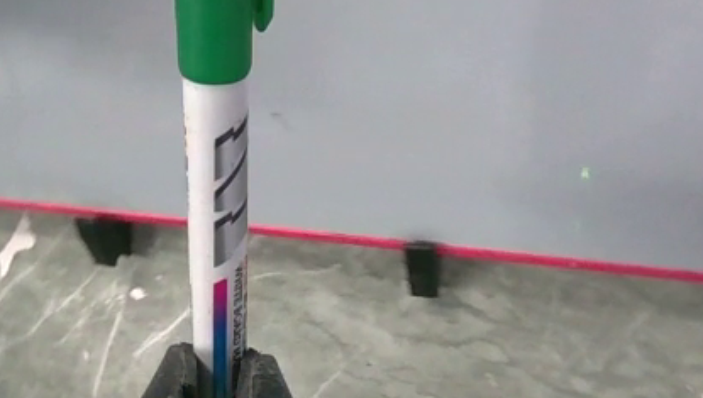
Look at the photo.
Depth reading at pixel [400, 358]? Answer in a sentence. Answer: That's 341 mm.
Which is nearer in depth, the marker at [217, 119] or pixel [649, 107]? Answer in a sentence. Answer: The marker at [217, 119] is closer.
Where along the depth axis is pixel [664, 107], counting from the camera? Answer in a sentence. Answer: I'd estimate 235 mm.
